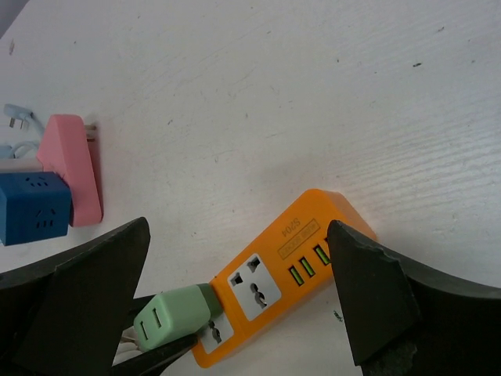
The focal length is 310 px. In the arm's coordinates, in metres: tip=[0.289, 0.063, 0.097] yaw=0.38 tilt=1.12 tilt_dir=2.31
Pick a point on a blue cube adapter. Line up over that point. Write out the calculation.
Blue cube adapter: at (35, 207)
Going straight down, the gripper lands at: (290, 227)
Gap right in the image ≈ -0.271 m
Gap up in the image ≈ 0.018 m
Image right, in the arm's axes = (cos(yaw), sin(yaw)) = (cos(0.38), sin(0.38)) = (0.929, 0.371)
Image up, in the arm's axes = (-sin(yaw), cos(yaw)) = (-0.371, 0.929)
Move = gap right × image right + gap up × image up = -0.271 × (0.929, 0.371) + 0.018 × (-0.371, 0.929) = (-0.258, -0.084) m
Goal = tip + move = (0.289, 0.063) + (-0.258, -0.084) = (0.031, -0.021) m
Distance to move = √((-0.258)² + (-0.084)²) = 0.271 m
Already lined up (within 0.02 m)? 0.271 ≥ 0.02, so no
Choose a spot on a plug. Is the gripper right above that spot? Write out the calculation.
Plug: at (168, 317)
Going straight down, the gripper lands at: (290, 227)
Gap right in the image ≈ -0.060 m
Gap up in the image ≈ -0.056 m
Image right, in the arm's axes = (cos(yaw), sin(yaw)) = (cos(0.38), sin(0.38)) = (0.929, 0.371)
Image up, in the arm's axes = (-sin(yaw), cos(yaw)) = (-0.371, 0.929)
Move = gap right × image right + gap up × image up = -0.060 × (0.929, 0.371) + (-0.056) × (-0.371, 0.929) = (-0.035, -0.074) m
Goal = tip + move = (0.289, 0.063) + (-0.035, -0.074) = (0.254, -0.011) m
Distance to move = √((-0.035)² + (-0.074)²) = 0.082 m
Lined up (within 0.02 m)? 0.082 ≥ 0.02, so no
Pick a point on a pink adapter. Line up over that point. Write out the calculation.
Pink adapter: at (74, 168)
Going straight down, the gripper lands at: (290, 227)
Gap right in the image ≈ -0.277 m
Gap up in the image ≈ 0.065 m
Image right, in the arm's axes = (cos(yaw), sin(yaw)) = (cos(0.38), sin(0.38)) = (0.929, 0.371)
Image up, in the arm's axes = (-sin(yaw), cos(yaw)) = (-0.371, 0.929)
Move = gap right × image right + gap up × image up = -0.277 × (0.929, 0.371) + 0.065 × (-0.371, 0.929) = (-0.281, -0.042) m
Goal = tip + move = (0.289, 0.063) + (-0.281, -0.042) = (0.008, 0.021) m
Distance to move = √((-0.281)² + (-0.042)²) = 0.284 m
Already lined up (within 0.02 m)? 0.284 ≥ 0.02, so no
